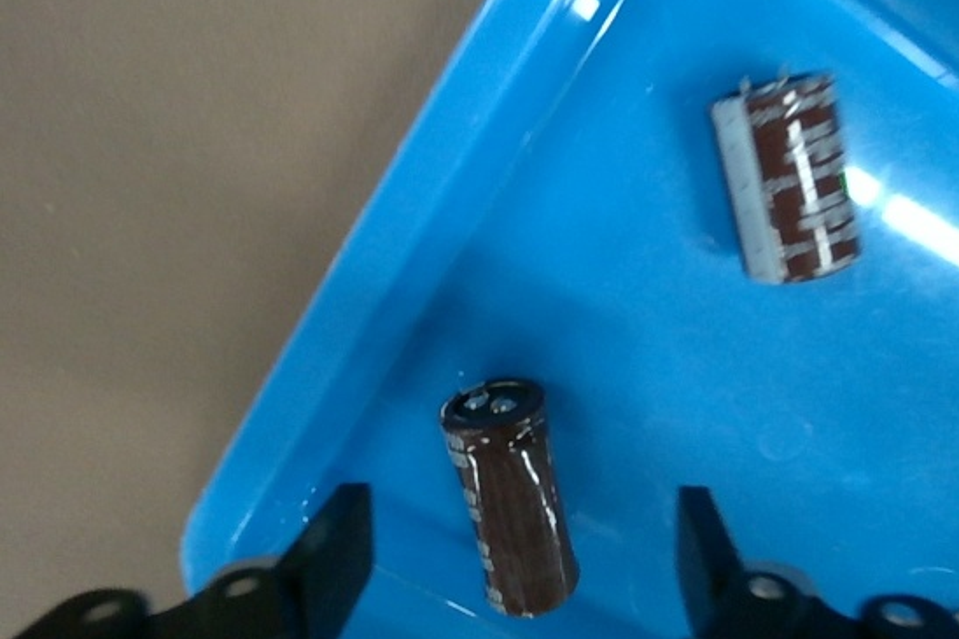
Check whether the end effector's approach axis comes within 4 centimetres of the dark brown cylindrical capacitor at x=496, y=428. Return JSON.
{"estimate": true}
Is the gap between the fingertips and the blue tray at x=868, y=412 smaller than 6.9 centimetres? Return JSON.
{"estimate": false}
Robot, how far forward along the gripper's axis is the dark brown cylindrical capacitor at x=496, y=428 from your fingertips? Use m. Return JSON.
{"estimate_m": 0.012}
